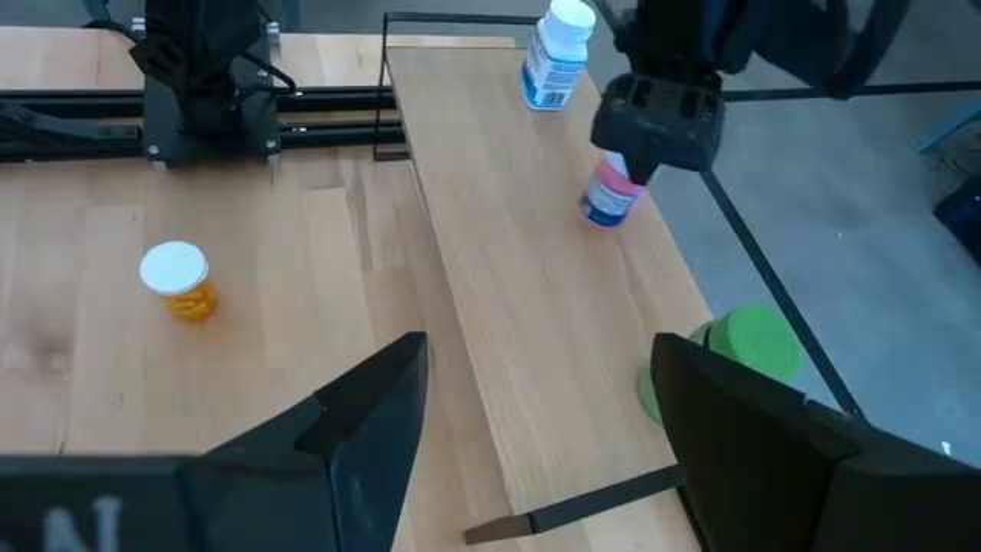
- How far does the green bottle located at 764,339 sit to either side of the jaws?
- Right by 0.133 m
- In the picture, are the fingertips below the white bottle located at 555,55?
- Yes
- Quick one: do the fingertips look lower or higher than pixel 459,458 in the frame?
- Higher
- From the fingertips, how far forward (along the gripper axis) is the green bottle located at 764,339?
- About 0.131 m
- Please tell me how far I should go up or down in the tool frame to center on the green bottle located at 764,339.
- Down by 0.067 m
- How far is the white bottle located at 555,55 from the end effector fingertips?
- About 0.357 m
